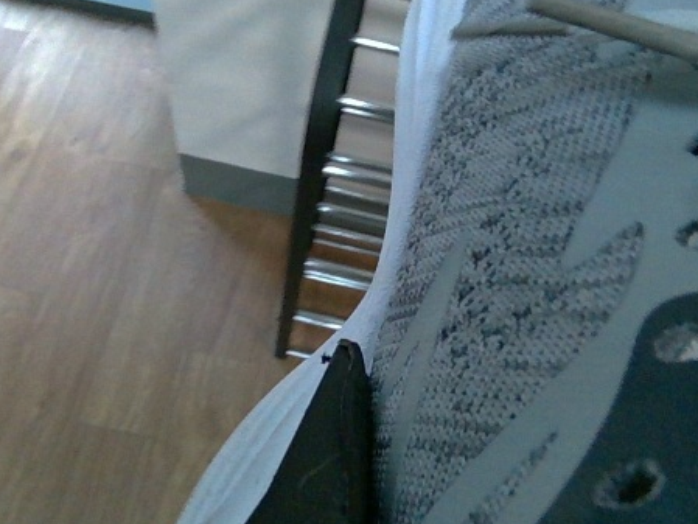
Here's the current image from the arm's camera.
Checking the surface at (591, 33) against the surface at (108, 311), the one with less depth is the surface at (591, 33).
The surface at (122, 275) is at a depth of 30.9 in.
The range from the camera to the surface at (198, 76) is 23.8 in.
The distance between the lens and the surface at (681, 291) is 2.5 in.
